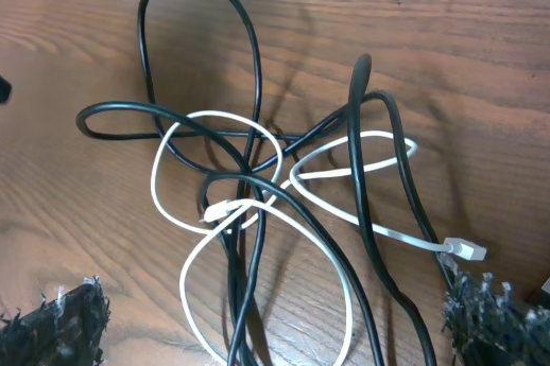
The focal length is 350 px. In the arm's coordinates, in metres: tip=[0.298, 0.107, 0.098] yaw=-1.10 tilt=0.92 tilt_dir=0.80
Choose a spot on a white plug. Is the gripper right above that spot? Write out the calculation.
White plug: pixel (466, 249)
Spot straight below the gripper: (343, 330)
Gap right in the image ≈ 0.066 m
Gap up in the image ≈ 0.037 m
Image right, in the arm's axes = (cos(yaw), sin(yaw)) = (cos(-1.10), sin(-1.10)) = (0.454, -0.891)
Image up, in the arm's axes = (-sin(yaw), cos(yaw)) = (0.891, 0.454)
Move = gap right × image right + gap up × image up = 0.066 × (0.454, -0.891) + 0.037 × (0.891, 0.454) = (0.063, -0.042) m
Target = tip + move = (0.298, 0.107) + (0.063, -0.042) = (0.361, 0.065) m
Distance to move = √(0.063² + (-0.042)²) = 0.076 m
Lined up (within 0.02 m)? 0.076 ≥ 0.02, so no
